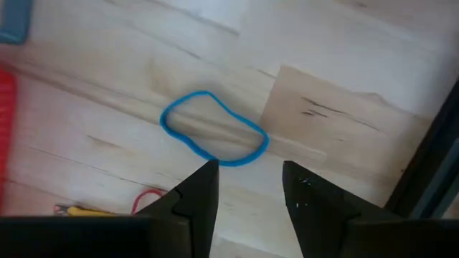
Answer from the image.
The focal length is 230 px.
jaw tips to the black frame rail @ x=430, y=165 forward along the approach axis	3.3 cm
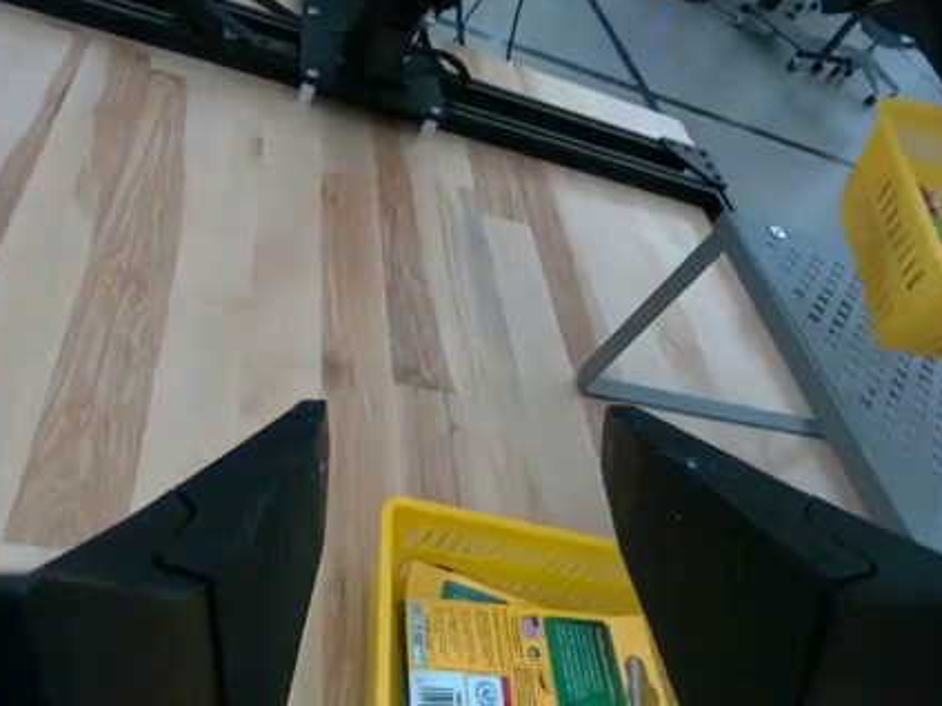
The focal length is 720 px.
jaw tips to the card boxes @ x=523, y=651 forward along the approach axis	13.4 cm
